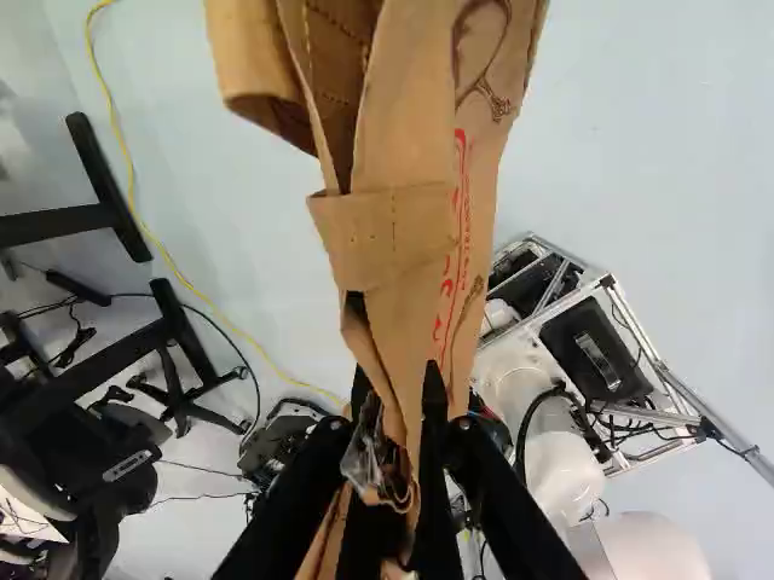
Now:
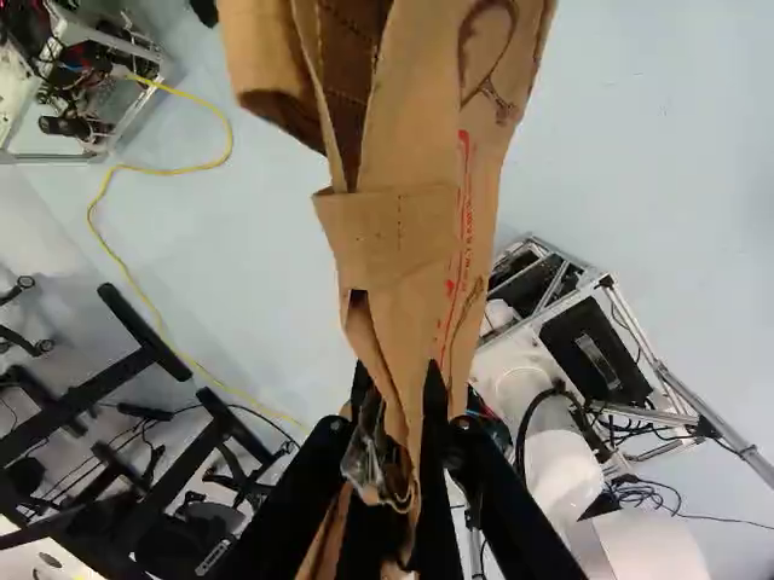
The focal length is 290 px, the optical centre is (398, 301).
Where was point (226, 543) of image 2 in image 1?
[148, 454]
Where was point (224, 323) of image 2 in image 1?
[212, 207]
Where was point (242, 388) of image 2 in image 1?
[210, 295]
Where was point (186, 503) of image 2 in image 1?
[106, 399]
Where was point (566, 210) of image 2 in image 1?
[624, 202]
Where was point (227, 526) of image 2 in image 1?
[152, 436]
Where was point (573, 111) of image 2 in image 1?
[671, 101]
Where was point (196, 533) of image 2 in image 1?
[111, 434]
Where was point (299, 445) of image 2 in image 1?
[253, 374]
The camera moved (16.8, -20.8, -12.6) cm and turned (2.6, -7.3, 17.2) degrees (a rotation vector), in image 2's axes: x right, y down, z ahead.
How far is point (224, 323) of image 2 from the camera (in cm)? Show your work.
Same point in image 1: (212, 207)
Lens distortion: small
Without the rotation = (212, 207) rotated by (-2.6, 7.3, -17.2) degrees = (246, 276)
Disparity in y = 276 - 323 = -47 px
Pixels from centre = 276 - 301 = -25 px
Depth = (focal length × move down - pixels from centre × move ahead) / disparity = (290 × (-20.8) - (-25) × (-12.6)) / (-47) = (-6032 - 315) / (-47) = -6347 / (-47) = 135.0 cm
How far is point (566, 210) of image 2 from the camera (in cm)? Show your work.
Same point in image 1: (624, 202)
Lens distortion: small
Without the rotation = (624, 202) rotated by (-2.6, 7.3, -17.2) degrees = (641, 133)
Disparity in y = 133 - 210 = -77 px
Pixels from centre = 133 - 301 = -168 px
Depth = (focal length × move down - pixels from centre × move ahead) / disparity = (290 × (-20.8) - (-168) × (-12.6)) / (-77) = (-6032 - 2116.8) / (-77) = -8148.8 / (-77) = 105.8 cm
